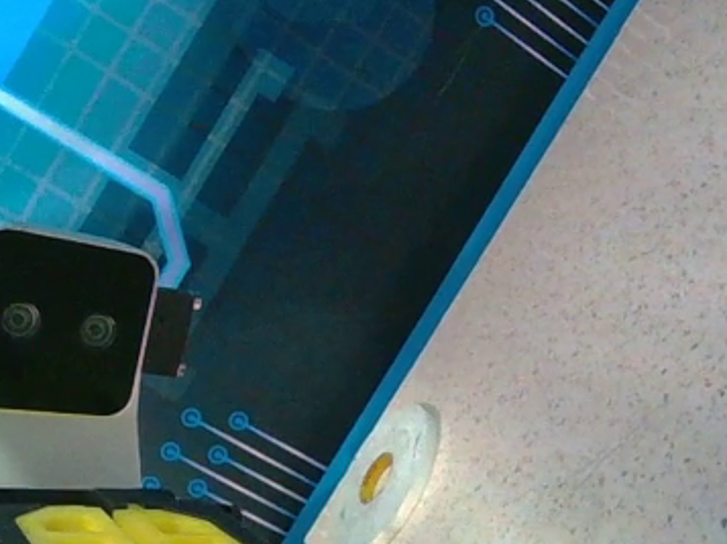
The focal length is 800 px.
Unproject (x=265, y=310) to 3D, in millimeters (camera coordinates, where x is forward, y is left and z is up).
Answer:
(718, 89, -36)

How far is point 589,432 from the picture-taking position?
40.8 cm

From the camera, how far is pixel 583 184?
583 mm

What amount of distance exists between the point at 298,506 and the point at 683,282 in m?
0.451

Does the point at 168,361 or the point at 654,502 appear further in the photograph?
the point at 654,502

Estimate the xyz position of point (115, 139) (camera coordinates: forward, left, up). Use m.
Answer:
(0.675, 0.211, 0.112)

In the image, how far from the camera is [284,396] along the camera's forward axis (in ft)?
2.390

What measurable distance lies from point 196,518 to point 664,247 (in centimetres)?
35.2

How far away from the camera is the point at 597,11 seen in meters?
0.768

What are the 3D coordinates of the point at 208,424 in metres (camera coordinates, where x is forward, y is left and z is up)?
(0.713, 0.141, -0.139)

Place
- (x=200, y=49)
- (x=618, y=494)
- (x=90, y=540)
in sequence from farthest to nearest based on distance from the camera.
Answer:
(x=200, y=49) > (x=618, y=494) > (x=90, y=540)

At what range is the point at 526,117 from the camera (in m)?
0.761

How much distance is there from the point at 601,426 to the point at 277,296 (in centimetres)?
37.7

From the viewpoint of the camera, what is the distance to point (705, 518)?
0.311 m

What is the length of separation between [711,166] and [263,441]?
1.475 ft

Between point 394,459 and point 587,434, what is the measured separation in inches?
7.72

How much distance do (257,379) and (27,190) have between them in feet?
0.842

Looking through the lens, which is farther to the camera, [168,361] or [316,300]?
[316,300]

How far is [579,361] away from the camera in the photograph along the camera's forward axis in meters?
0.456

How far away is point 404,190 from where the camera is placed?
2.425ft

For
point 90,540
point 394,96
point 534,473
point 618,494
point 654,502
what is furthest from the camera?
point 394,96

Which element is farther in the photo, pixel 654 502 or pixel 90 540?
pixel 654 502

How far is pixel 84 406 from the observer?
0.613 ft
